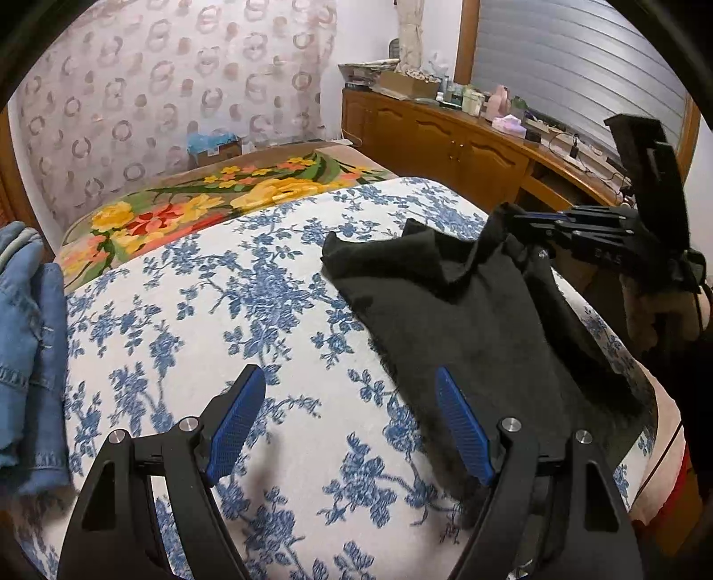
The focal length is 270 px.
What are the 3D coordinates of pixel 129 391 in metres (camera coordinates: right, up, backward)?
(-0.151, -0.062, -0.136)

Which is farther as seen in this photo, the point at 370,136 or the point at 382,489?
the point at 370,136

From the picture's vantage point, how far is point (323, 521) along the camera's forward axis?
0.11 meters

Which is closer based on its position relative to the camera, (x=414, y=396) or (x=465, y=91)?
(x=414, y=396)

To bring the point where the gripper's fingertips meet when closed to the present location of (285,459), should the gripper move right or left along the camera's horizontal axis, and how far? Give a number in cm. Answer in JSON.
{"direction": "left", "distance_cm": 3.4}

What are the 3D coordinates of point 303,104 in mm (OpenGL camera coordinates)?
(-315, 1339, -1520)

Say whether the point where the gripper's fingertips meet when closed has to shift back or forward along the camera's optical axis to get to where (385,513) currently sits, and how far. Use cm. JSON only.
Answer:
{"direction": "back", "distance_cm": 1.9}

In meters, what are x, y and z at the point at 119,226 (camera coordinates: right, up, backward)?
(-0.834, 0.267, -0.712)

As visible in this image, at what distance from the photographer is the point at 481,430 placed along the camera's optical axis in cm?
6.8

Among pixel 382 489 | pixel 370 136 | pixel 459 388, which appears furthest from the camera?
pixel 370 136

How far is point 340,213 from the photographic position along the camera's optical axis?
11.11 inches

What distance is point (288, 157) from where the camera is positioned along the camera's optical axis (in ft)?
3.57

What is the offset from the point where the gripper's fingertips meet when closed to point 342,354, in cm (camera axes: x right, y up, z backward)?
(-0.5, 0.1, -4.4)

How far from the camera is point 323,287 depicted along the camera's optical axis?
0.21 meters

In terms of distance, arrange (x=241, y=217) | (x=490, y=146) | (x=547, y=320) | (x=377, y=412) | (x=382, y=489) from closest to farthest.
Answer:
(x=382, y=489), (x=377, y=412), (x=547, y=320), (x=241, y=217), (x=490, y=146)

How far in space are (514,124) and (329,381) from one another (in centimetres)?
141.5

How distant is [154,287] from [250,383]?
17.3 cm

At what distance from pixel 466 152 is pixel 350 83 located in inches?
42.73

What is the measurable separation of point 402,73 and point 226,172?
1237 millimetres

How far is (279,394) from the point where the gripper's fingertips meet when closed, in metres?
0.05

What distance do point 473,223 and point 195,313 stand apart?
30.2 centimetres

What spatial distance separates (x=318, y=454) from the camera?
132mm

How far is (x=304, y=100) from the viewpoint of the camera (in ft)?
4.91

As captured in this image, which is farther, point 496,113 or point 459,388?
point 496,113

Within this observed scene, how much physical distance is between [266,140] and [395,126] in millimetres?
860

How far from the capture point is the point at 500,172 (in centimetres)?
100.5

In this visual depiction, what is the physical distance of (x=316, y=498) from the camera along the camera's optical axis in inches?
4.54
